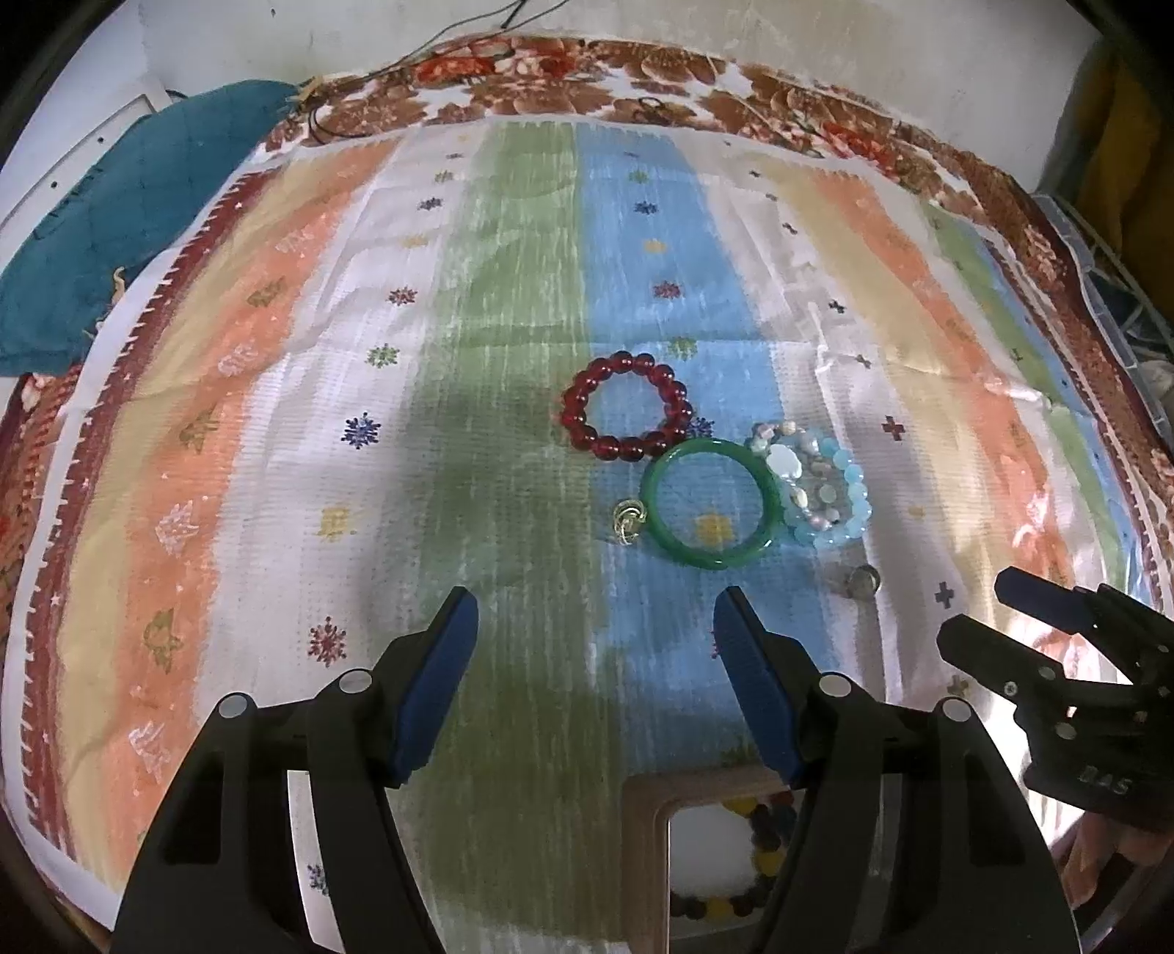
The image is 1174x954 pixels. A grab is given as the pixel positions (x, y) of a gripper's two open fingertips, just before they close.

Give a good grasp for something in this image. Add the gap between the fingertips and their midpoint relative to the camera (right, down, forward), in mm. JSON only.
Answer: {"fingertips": [[765, 519], [820, 462]], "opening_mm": 55, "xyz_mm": [106, 2, 224]}

